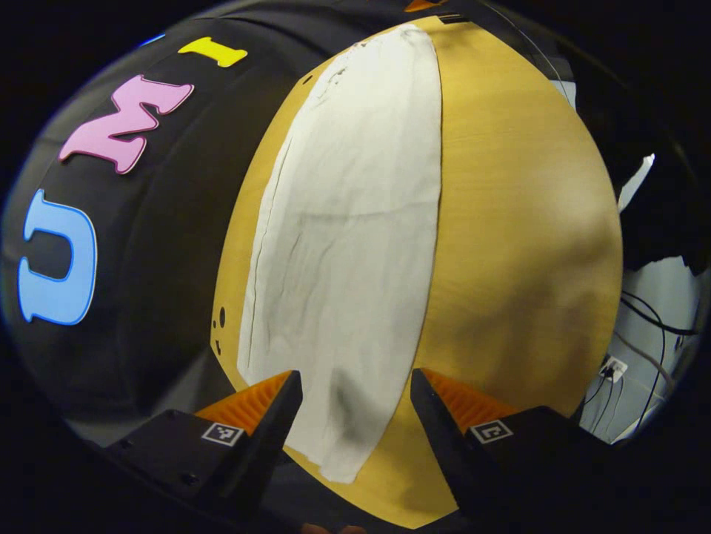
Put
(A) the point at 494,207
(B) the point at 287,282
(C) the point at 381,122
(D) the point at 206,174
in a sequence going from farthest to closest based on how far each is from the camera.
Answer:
(D) the point at 206,174, (B) the point at 287,282, (C) the point at 381,122, (A) the point at 494,207

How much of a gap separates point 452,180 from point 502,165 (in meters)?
0.037

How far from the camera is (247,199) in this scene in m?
0.502

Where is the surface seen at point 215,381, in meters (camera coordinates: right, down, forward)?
(-0.401, 0.369, 0.515)

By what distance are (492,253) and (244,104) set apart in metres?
0.768

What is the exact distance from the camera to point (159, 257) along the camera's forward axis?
0.423 metres

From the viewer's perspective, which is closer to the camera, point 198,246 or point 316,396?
point 316,396

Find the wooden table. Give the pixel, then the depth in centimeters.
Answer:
(518, 222), 10.6 centimeters

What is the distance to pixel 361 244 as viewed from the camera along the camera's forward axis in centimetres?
19.0

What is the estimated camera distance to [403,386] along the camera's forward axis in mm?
138

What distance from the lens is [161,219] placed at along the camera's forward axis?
1.340 ft

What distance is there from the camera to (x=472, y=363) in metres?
0.112

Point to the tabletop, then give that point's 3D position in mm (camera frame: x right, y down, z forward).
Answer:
(219, 319), at (-331, 143, 497)

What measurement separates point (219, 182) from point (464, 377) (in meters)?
0.676

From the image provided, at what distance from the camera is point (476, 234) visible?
0.408 feet

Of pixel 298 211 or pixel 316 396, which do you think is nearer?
pixel 316 396

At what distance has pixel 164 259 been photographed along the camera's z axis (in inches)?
17.21

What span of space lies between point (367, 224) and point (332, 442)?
9.20 inches

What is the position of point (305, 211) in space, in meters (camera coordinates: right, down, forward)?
(-0.057, -0.073, 0.261)
